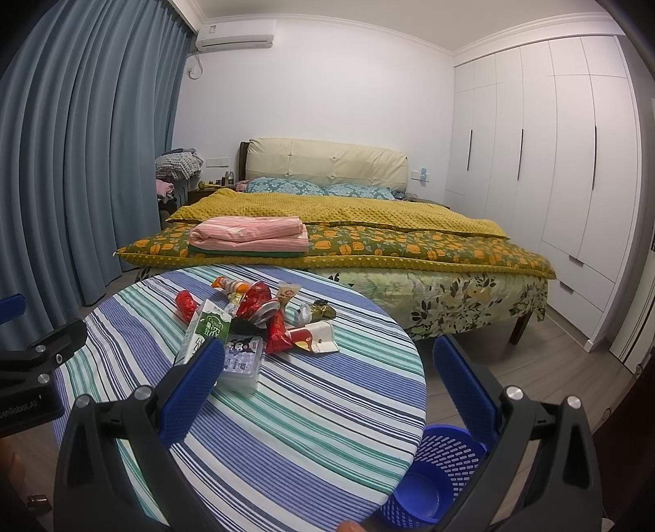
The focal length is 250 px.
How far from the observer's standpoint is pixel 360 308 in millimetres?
537

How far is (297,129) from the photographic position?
2315 mm

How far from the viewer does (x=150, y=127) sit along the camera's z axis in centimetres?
138.5

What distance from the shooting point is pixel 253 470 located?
0.20m

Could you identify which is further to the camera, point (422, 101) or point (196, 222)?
point (422, 101)

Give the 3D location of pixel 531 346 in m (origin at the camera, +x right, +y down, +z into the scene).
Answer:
(1.208, 0.448, 1.074)

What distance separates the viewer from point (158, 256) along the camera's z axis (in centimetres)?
61.5

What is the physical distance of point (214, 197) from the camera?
135.3cm

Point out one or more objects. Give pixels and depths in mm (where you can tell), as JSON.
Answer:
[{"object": "cartoon sticker", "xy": [242, 362], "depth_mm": 314}, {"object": "carton", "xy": [204, 334]}, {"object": "blue perforated plastic waste basket", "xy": [434, 475], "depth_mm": 481}]

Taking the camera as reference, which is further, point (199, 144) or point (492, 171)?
point (199, 144)

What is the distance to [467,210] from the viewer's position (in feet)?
7.90

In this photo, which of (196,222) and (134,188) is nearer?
(196,222)

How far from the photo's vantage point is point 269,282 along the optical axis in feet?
1.96

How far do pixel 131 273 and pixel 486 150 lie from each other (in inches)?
132.70

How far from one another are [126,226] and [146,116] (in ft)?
2.88

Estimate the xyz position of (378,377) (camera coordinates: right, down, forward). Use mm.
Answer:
(77, 162, 354)

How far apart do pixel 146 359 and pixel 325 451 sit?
1.005ft

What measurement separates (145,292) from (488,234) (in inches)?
62.59
